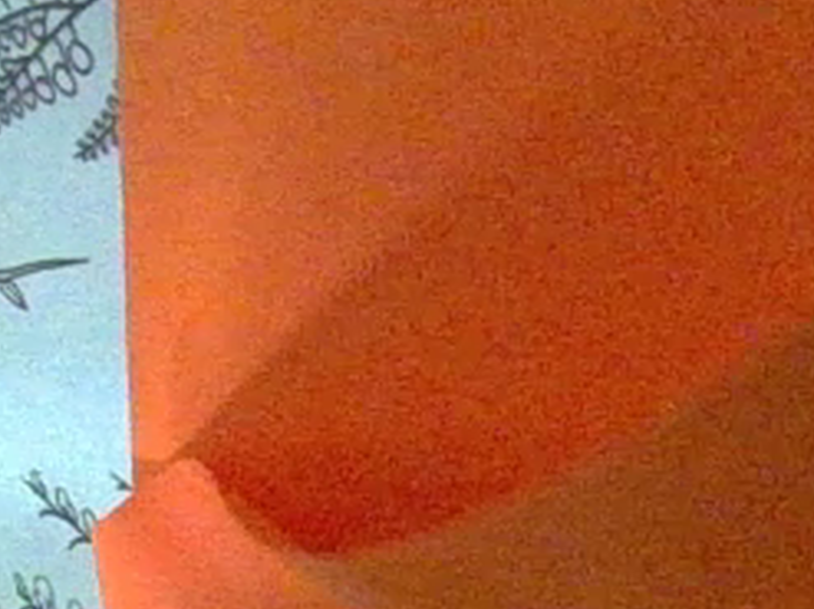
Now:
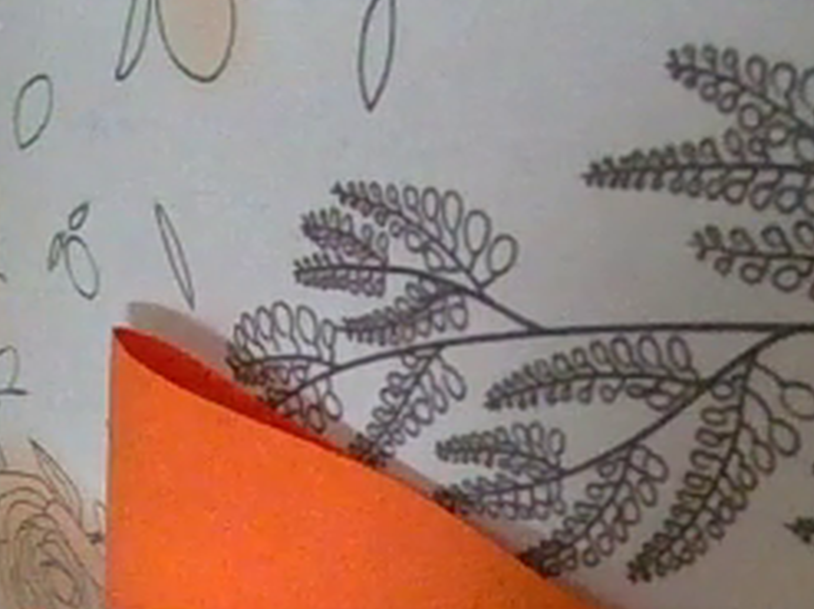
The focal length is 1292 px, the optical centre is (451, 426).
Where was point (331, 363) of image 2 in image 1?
[71, 4]
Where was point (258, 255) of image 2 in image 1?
out of view
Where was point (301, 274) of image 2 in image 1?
out of view
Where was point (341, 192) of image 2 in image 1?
out of view
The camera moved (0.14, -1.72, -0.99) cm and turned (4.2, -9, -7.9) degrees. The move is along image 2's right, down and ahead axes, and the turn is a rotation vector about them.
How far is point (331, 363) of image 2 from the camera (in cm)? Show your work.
Match in image 1: (71, 4)
Lens distortion: small
Without the rotation = (71, 4) rotated by (-4.2, 9, 7.9) degrees = (340, 85)
Shift in y = 85 - 363 = -278 px
Pixels from centre = 85 - 426 = -341 px
Depth = (focal length * move down - pixels from centre * move ahead) / shift = (1292 * (-1.72) - (-341) * (-0.99)) / (-278) = (-2222.24 - 337.59) / (-278) = -2559.83 / (-278) = 9.2 cm
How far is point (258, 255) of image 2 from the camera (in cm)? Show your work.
Match in image 1: out of view, so can't triangulate
Estimated depth ~ 9.3 cm
